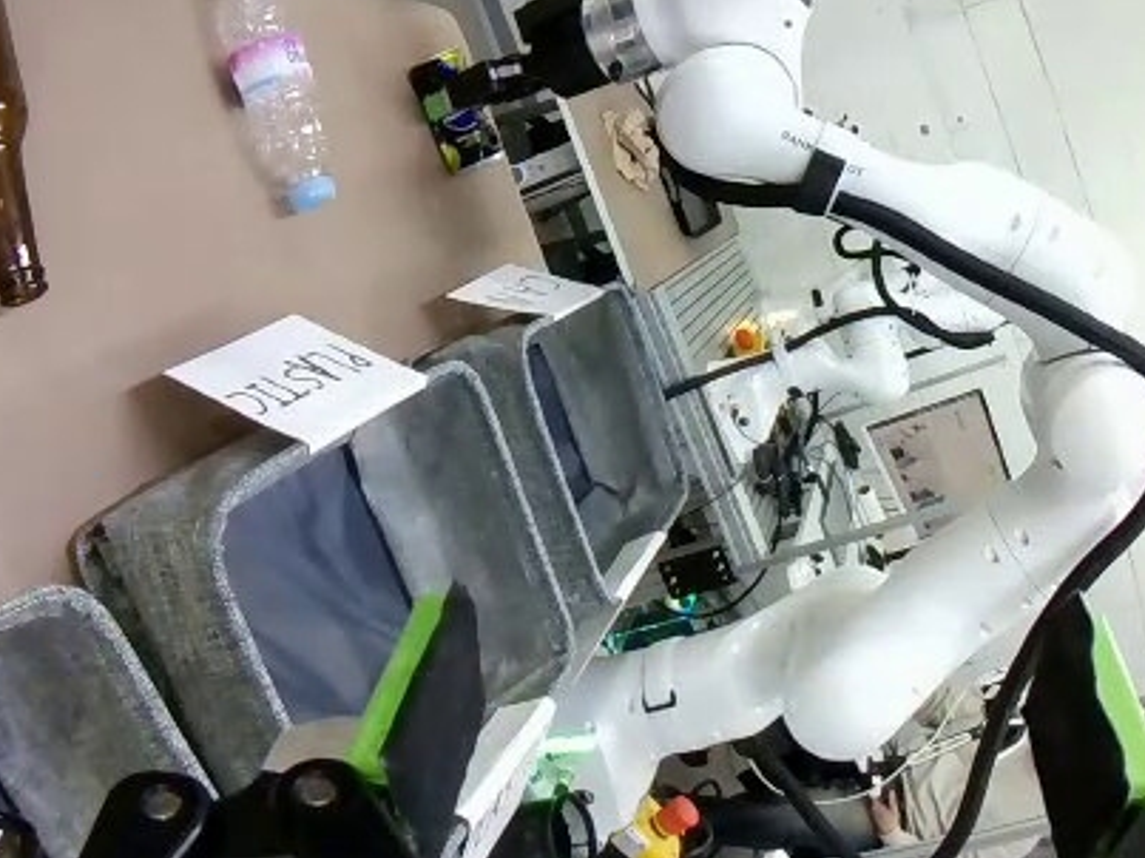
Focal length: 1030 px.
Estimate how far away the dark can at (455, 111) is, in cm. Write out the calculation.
Real span ≈ 10.7 cm
Edges: (433, 58), (477, 164)
Apparent span = √((477 − 433)² + (164 − 58)²) = 115 px
Distance = focal length × real span ÷ apparent span = 1030 × 10.7 ÷ 115 = 95.8 cm
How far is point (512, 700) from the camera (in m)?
0.640
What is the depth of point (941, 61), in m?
3.193
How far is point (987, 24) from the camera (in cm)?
312.9
